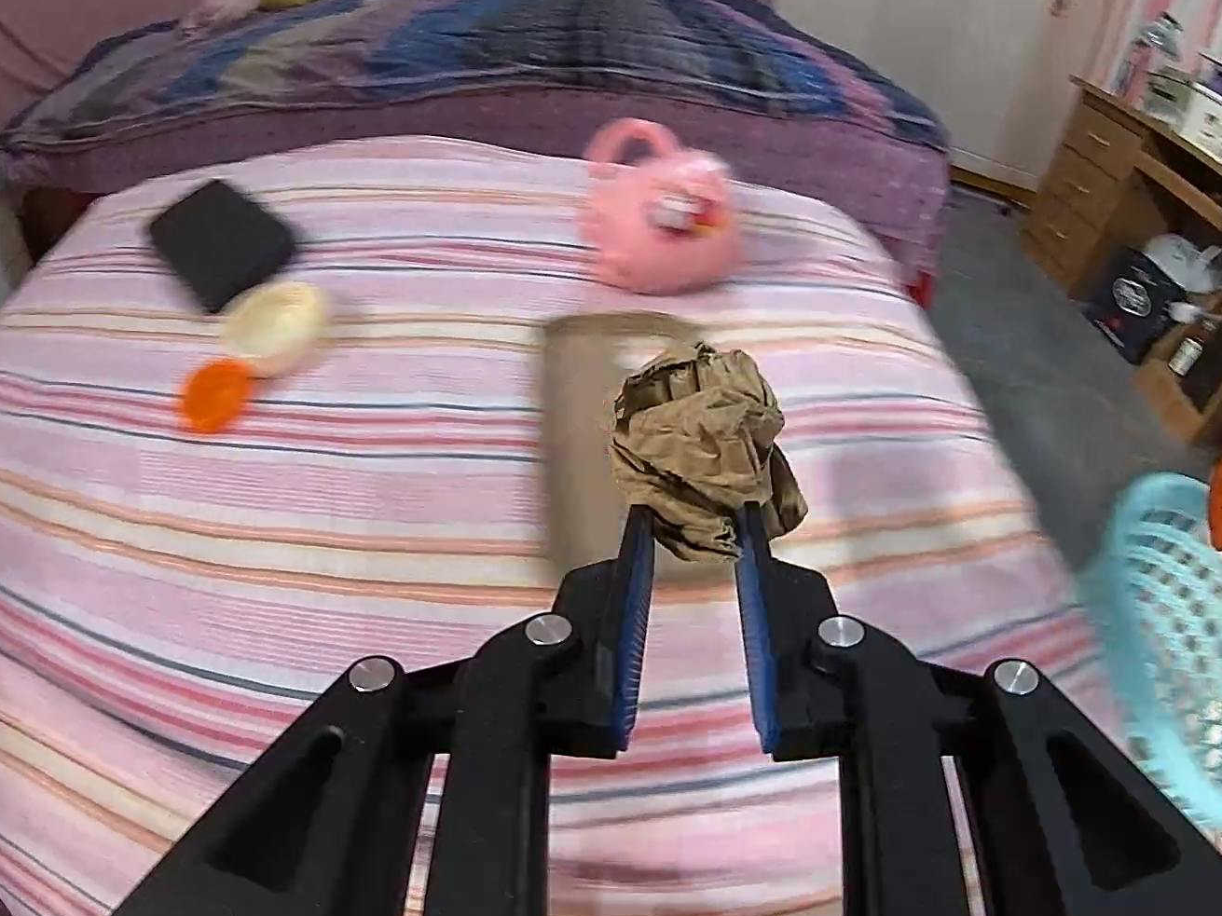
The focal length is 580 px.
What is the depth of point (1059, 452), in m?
1.083
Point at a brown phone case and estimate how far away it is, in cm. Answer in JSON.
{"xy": [582, 432], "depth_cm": 24.0}
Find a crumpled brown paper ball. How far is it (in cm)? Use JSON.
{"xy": [698, 442], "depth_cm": 11.5}
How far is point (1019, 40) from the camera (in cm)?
189.3
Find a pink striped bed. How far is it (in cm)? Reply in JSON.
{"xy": [321, 516], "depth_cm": 18.4}
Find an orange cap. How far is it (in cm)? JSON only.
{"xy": [218, 390], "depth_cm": 20.5}
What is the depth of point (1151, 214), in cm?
149.0
